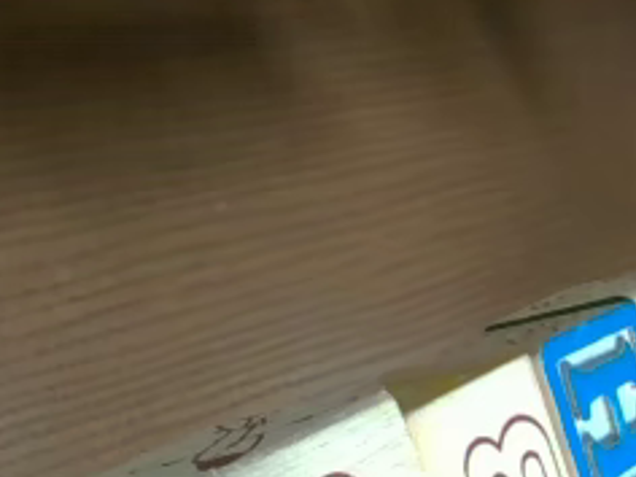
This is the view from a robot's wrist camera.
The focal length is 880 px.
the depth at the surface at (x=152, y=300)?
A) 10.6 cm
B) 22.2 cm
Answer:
B
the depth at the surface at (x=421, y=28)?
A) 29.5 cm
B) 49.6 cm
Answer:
A
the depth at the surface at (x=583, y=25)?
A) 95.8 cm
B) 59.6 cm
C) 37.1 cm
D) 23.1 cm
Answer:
C
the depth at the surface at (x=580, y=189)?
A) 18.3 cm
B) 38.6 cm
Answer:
B
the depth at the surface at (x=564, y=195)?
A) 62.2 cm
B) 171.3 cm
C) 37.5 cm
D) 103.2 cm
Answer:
C
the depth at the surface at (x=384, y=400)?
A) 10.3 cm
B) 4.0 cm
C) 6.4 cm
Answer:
A
